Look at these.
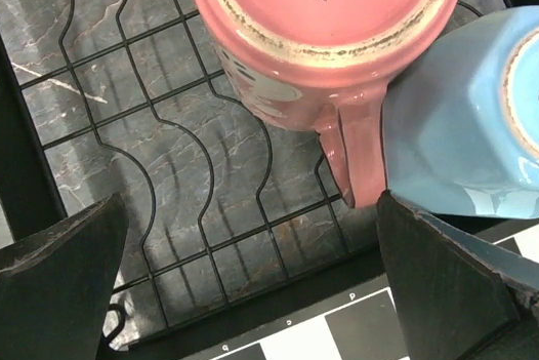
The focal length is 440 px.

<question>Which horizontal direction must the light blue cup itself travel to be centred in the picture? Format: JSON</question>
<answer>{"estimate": "left"}</answer>
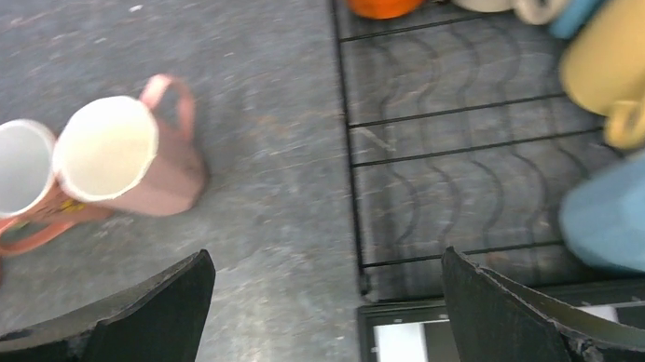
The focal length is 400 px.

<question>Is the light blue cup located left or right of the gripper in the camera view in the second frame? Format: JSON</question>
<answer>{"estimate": "right"}</answer>
